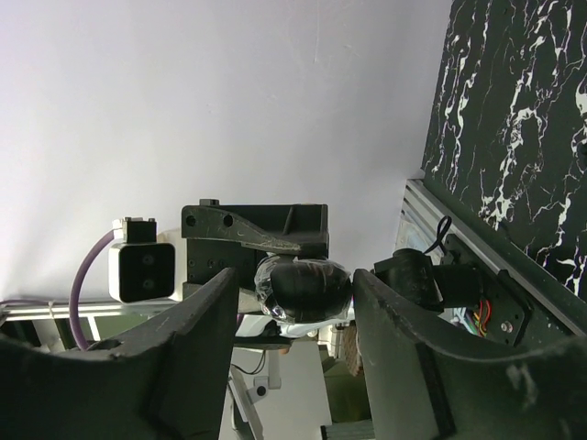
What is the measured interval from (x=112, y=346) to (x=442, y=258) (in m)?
0.613

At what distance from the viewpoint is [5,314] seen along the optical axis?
0.793 metres

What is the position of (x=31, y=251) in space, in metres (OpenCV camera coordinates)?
(-0.569, 0.060, 0.762)

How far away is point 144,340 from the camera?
74 millimetres

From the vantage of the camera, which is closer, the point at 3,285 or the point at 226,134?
the point at 226,134

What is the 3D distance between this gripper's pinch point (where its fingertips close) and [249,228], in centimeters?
7.4

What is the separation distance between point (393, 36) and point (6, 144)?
0.726m

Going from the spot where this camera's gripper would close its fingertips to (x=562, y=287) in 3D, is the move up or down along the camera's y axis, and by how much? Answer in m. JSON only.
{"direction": "down", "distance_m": 0.048}

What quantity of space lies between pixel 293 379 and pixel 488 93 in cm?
218.8

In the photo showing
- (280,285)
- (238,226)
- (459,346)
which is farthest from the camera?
(238,226)

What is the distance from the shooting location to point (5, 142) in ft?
2.131

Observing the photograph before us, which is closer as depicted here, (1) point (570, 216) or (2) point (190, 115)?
(1) point (570, 216)

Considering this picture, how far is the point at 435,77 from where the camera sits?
66.2cm

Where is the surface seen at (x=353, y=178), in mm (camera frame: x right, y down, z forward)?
(119, -96, 758)

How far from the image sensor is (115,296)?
254mm

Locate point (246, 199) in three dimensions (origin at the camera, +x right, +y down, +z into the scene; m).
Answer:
(-0.107, -0.052, 0.758)

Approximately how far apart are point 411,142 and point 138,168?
546mm

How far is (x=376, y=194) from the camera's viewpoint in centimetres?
78.2

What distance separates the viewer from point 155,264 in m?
0.263

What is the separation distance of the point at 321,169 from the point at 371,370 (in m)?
0.650

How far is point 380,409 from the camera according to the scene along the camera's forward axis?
0.100 metres

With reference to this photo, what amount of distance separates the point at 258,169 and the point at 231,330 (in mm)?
619

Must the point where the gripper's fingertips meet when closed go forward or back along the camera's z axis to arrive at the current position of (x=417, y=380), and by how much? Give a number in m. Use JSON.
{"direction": "back", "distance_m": 0.081}

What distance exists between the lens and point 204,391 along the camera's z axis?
0.318ft

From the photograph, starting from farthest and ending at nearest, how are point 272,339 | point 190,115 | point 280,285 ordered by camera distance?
point 190,115, point 272,339, point 280,285

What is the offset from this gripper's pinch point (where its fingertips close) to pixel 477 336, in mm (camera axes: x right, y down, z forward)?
(39, 4, -75)

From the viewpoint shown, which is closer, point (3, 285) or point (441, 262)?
point (441, 262)
